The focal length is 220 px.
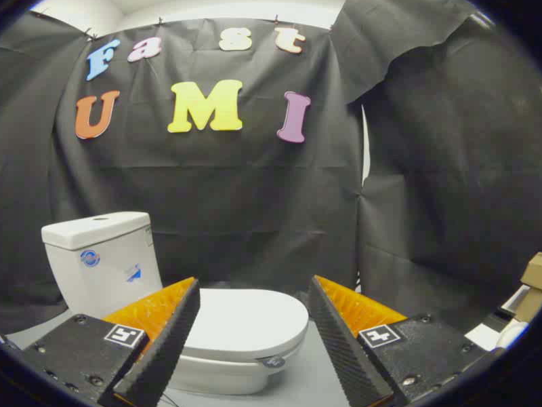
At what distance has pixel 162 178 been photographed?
1.038m

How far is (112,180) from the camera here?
976 mm

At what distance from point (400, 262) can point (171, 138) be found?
1.274m

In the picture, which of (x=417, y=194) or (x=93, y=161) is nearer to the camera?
(x=417, y=194)

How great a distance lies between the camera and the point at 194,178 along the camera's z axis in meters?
1.069

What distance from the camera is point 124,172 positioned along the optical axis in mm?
987

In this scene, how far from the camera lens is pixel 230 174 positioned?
109.7 cm

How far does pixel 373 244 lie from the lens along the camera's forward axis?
3.209 ft

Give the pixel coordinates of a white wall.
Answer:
(225, 6)

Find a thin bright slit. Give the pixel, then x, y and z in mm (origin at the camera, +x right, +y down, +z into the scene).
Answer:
(365, 142), at (508, -367, 1043)

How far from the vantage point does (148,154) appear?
998mm

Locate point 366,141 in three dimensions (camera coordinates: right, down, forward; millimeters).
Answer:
(513, -369, 1033)

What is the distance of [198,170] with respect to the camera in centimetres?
106.5

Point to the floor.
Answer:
(303, 389)

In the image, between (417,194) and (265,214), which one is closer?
(417,194)

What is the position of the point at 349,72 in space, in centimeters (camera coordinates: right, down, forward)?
(45.0, -81.6, 92.9)

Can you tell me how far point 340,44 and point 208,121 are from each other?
0.978m

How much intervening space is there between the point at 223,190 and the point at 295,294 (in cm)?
84.5

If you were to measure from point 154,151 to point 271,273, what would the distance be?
1.026 m
